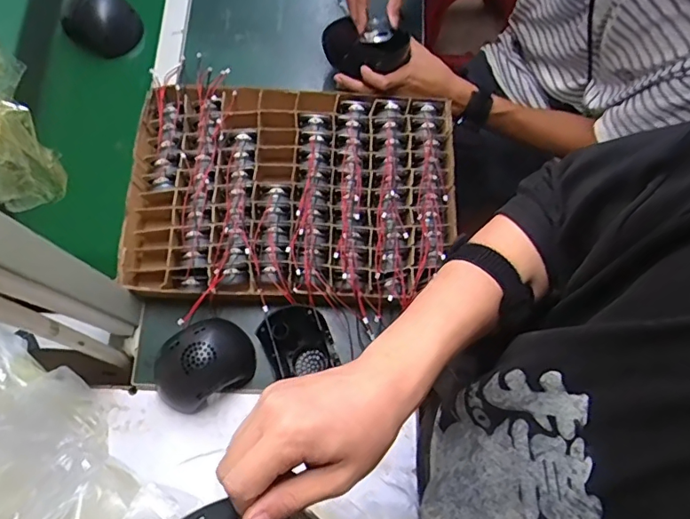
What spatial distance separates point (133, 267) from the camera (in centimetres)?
68.2

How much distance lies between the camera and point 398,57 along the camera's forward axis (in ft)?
2.509

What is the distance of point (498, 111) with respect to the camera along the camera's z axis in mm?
792

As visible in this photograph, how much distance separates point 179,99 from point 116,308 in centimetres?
32.5

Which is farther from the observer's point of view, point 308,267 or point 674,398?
point 308,267

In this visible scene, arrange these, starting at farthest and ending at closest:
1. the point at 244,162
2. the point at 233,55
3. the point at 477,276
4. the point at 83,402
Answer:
1. the point at 233,55
2. the point at 244,162
3. the point at 83,402
4. the point at 477,276

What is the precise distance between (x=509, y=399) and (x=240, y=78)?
689 mm

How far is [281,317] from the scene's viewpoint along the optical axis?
0.653 meters

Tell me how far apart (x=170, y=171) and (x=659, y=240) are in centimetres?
62.1

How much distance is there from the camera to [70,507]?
45.3 cm

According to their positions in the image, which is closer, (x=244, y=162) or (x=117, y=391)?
(x=117, y=391)

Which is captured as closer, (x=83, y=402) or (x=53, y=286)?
(x=53, y=286)

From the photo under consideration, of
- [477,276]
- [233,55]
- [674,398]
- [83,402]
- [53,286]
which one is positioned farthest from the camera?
[233,55]

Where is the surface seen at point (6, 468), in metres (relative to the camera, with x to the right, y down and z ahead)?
(-0.369, 0.228, 0.537)

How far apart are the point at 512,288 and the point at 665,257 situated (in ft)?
0.403

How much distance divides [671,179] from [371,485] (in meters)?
0.493

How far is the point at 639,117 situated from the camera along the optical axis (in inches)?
28.34

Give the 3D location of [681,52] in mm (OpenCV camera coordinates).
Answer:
(417, -256, 641)

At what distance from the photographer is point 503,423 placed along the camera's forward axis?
1.174 ft

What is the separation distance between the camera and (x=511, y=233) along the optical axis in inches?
15.40

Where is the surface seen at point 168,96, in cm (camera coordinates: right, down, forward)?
(-26.2, -24.2, 74.8)

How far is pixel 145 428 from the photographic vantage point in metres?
0.655

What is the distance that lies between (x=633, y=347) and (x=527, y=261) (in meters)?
0.141
